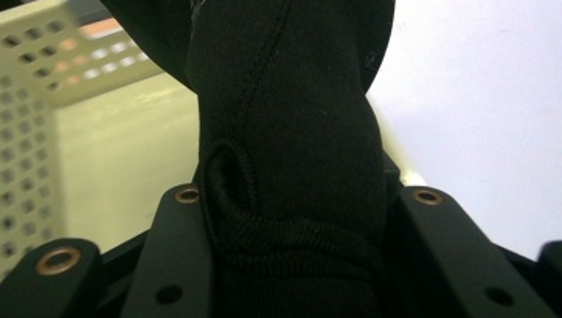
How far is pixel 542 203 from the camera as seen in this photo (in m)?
0.231

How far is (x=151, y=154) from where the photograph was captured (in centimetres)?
25.1

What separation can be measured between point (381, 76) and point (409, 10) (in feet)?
0.266

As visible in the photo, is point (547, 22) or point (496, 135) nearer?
point (496, 135)

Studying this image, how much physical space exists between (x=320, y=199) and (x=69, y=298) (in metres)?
0.047

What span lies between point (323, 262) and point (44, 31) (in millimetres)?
250

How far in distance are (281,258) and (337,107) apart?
3.5 centimetres

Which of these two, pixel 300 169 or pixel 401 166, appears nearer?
pixel 300 169

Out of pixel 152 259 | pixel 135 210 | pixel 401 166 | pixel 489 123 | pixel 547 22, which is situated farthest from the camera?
pixel 547 22

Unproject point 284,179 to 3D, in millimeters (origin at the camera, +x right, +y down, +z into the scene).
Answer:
(1, 4, 70)

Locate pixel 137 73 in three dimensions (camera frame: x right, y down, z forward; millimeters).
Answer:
(-119, -71, 273)

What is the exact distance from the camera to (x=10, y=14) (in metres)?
0.206

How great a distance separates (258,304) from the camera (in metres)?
0.063

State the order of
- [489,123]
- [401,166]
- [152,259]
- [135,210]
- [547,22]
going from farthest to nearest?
[547,22] → [489,123] → [135,210] → [401,166] → [152,259]

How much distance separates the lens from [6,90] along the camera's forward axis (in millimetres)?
219

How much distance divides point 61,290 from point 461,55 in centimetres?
31.4

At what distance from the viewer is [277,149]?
2.79 inches

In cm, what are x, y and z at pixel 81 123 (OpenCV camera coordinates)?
(-16.1, -2.9, 26.3)

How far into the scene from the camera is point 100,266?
62 millimetres

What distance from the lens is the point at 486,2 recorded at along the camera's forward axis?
12.05 inches

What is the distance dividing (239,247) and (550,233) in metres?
0.242

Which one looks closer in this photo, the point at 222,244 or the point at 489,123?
the point at 222,244

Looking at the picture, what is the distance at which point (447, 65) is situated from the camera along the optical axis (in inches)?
10.96
